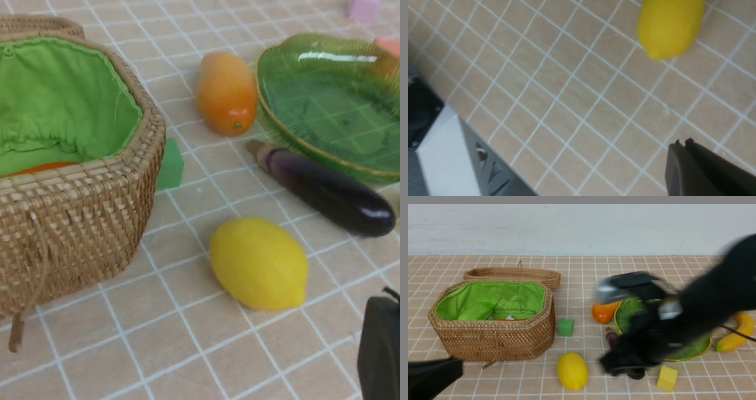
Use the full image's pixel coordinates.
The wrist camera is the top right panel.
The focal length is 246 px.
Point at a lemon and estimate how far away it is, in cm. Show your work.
Pixel: (669, 27)
Opposite edges: (637, 30), (699, 30)
Apparent size = 699 − 637 = 62 px
Physical size ≈ 6.4 cm
Distance from the camera = focal length × physical size / apparent size = 246 × 6.4 / 62 = 25.4 cm
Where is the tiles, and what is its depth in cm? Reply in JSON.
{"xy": [570, 95], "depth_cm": 34.1}
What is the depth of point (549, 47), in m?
0.354
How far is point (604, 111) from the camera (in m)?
0.326
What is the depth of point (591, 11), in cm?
33.8
